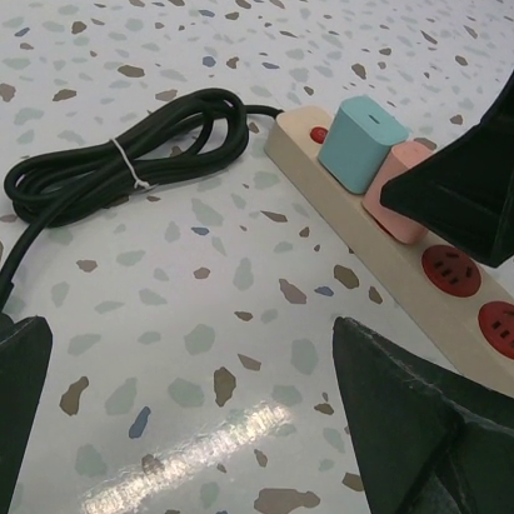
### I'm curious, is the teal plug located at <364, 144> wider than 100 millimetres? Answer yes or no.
No.

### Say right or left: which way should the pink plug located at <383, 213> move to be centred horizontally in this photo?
Left.

